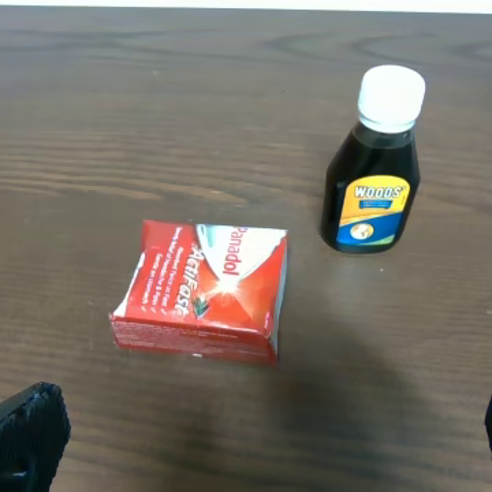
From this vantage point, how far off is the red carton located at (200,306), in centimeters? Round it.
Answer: The camera is 22 cm from the red carton located at (200,306).
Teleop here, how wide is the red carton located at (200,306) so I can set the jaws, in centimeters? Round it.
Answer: Looks like 8 cm.
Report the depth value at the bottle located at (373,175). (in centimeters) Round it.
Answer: That's 24 cm.
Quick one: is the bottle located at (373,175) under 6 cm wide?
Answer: yep
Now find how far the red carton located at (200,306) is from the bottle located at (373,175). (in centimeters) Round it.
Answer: Approximately 11 cm.
